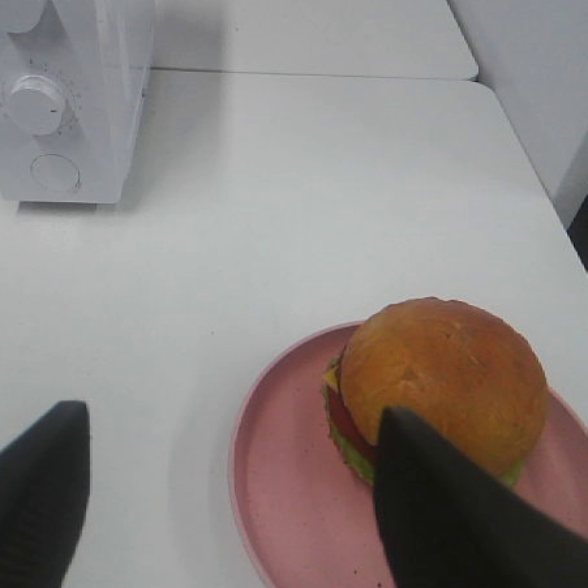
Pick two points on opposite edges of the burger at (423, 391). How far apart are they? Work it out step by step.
Actual size ≈ 11.1 cm
Edge pixels: (323, 389), (549, 395)
Apparent size = √((549 - 323)² + (395 - 389)²) = 226 px
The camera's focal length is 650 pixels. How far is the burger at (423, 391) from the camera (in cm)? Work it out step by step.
Depth = focal length · actual size / apparent size = 650 · 11.1 / 226 = 31.9 cm
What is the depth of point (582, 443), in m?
0.353
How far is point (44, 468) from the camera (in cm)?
9.0
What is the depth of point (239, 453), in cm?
34.7
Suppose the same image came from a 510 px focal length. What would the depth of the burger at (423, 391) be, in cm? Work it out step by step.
Depth = focal length · actual size / apparent size = 510 · 11.1 / 226 = 25.0 cm
